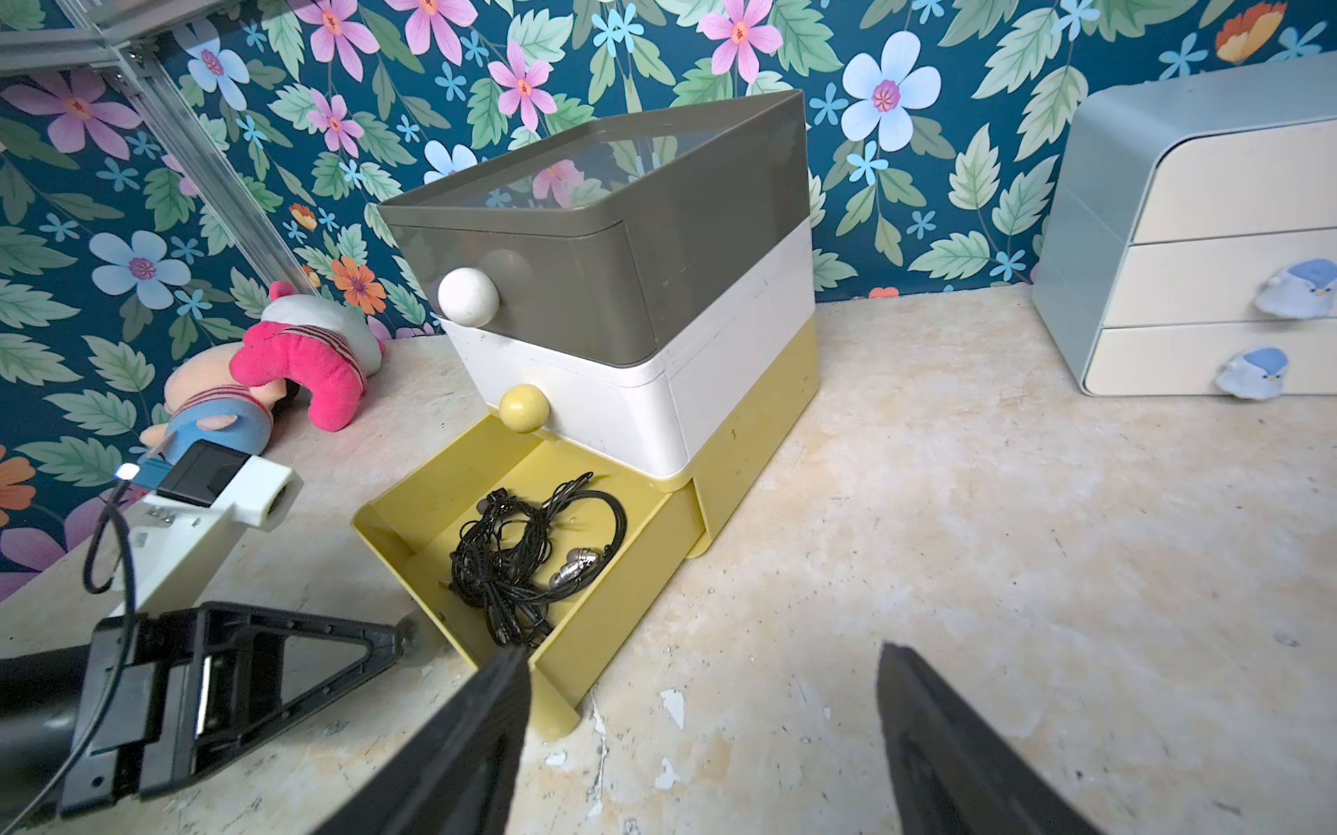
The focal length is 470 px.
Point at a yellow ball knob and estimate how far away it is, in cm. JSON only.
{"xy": [522, 407], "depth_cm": 27.9}
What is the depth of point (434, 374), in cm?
59.5
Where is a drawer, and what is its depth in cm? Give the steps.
Position in the image: (1181, 282)
Edge pixels: (1217, 238), (1224, 322)
Size in pixels = √((1224 − 1217)² + (322 − 238)²) = 84 px
Physical size ≈ 5.4 cm
Depth = focal length × physical size / size in pixels = 470 × 5.4 / 84 = 30.2 cm
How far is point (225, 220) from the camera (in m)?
0.649
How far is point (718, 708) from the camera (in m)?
0.241
